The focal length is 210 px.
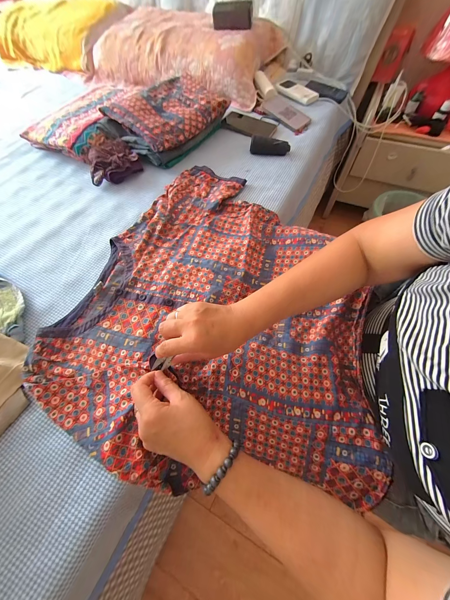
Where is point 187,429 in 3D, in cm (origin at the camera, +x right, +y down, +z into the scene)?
(-4.2, 14.5, 23.8)

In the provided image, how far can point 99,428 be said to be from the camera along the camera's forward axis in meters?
0.291

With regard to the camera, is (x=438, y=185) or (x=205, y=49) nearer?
(x=205, y=49)

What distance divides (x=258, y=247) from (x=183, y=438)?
0.371 metres

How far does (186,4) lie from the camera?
894 millimetres

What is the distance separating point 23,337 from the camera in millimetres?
353

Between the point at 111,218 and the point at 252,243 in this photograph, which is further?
the point at 111,218

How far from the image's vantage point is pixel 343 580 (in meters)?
0.190

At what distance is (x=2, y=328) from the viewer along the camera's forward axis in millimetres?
347

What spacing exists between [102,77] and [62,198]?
731mm

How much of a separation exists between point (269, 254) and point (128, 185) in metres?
0.428

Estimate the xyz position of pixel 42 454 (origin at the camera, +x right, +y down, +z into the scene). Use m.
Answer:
(-0.306, 0.259, 0.356)

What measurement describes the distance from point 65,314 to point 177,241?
0.256 meters

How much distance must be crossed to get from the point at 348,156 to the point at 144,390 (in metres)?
1.145

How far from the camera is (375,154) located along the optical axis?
0.856 m

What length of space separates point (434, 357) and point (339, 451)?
7.51 inches

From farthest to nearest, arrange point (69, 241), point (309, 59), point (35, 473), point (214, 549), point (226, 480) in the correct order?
point (309, 59)
point (214, 549)
point (69, 241)
point (35, 473)
point (226, 480)

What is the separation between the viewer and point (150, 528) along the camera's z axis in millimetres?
392

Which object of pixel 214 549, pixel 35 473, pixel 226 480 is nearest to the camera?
pixel 226 480

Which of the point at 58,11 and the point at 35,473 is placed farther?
the point at 58,11

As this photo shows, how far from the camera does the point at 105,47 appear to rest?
81.3cm

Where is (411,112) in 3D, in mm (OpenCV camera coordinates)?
(723, -727, 825)

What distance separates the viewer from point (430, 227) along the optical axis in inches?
9.02
